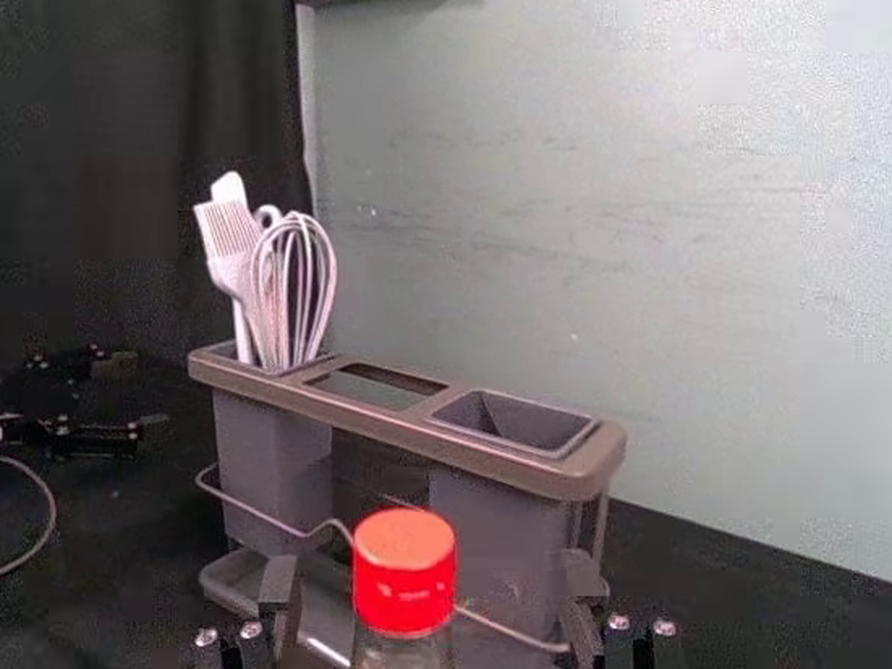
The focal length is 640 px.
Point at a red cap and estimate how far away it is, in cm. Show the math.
Location: (405, 548)
Endpoints: (404, 509), (404, 634)
Size in pixels = 634 - 509 = 125 px
True size: about 3.4 cm
Depth = focal length * true size / size in pixels = 640 * 3.4 / 125 = 17.4 cm
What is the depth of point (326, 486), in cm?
37.5
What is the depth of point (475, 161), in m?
0.83
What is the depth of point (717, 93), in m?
0.66
